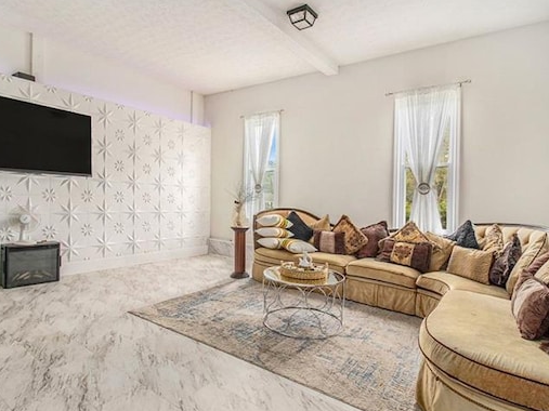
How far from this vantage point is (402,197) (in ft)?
14.7

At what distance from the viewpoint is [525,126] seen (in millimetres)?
3748

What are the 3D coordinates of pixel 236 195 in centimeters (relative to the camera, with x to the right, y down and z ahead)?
(-72, -20, 614)

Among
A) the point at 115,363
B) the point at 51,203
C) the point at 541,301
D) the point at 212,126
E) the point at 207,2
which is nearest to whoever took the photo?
the point at 541,301

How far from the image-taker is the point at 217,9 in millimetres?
3480

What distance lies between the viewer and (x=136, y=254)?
5.29 m

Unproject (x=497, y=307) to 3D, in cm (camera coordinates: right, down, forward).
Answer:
(147, 68, 223)

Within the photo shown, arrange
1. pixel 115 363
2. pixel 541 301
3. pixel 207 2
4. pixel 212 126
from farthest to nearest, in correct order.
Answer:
pixel 212 126 > pixel 207 2 > pixel 115 363 > pixel 541 301

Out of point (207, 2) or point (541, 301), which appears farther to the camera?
point (207, 2)

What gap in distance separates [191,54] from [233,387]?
4.30 metres

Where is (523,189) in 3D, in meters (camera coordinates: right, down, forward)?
(2.78, -0.18, 3.77)

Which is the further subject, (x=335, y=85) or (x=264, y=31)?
(x=335, y=85)

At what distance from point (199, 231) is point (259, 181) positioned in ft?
5.33

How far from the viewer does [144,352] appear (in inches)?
93.2

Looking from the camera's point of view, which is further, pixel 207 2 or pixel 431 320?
pixel 207 2

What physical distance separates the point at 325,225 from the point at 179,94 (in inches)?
148

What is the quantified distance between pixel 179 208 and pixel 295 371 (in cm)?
434

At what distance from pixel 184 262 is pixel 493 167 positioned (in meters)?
4.66

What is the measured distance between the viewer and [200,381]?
6.66 ft

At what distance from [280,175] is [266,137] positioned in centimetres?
72

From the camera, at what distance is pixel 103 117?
15.7 feet

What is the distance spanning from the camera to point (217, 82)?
578 cm

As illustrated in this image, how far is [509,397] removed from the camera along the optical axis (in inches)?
56.7
